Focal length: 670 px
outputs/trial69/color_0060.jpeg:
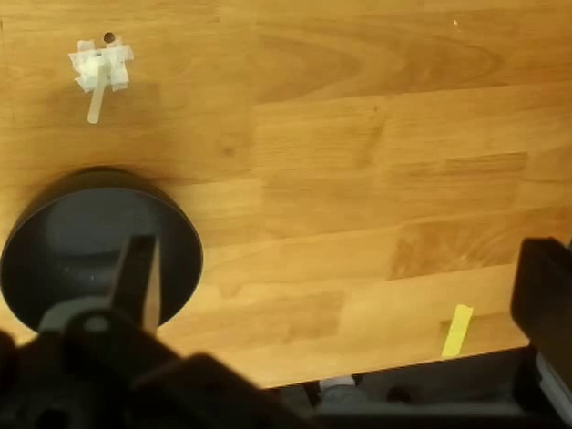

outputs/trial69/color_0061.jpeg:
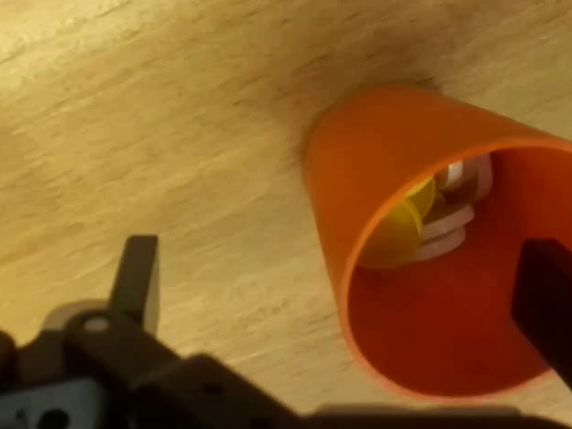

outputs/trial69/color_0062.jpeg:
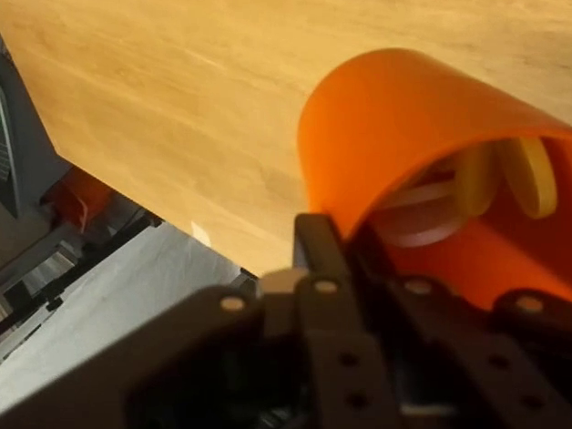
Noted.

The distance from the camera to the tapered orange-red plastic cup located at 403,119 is 7 in.
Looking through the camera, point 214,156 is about 20 in away.
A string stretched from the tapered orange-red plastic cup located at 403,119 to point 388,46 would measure 6 in.
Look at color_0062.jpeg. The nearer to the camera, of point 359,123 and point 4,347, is point 359,123.
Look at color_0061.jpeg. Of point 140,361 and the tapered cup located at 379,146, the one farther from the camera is the tapered cup located at 379,146.
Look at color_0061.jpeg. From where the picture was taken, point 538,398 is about 13 in away.
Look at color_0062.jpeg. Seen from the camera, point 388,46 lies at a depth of 12 in.
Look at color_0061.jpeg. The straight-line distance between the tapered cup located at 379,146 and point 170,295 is 4 in.
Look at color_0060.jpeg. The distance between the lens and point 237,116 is 23 in.
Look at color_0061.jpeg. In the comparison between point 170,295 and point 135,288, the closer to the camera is point 135,288.
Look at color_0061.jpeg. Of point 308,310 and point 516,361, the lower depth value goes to point 516,361.
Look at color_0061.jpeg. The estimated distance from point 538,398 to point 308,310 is 5 in.
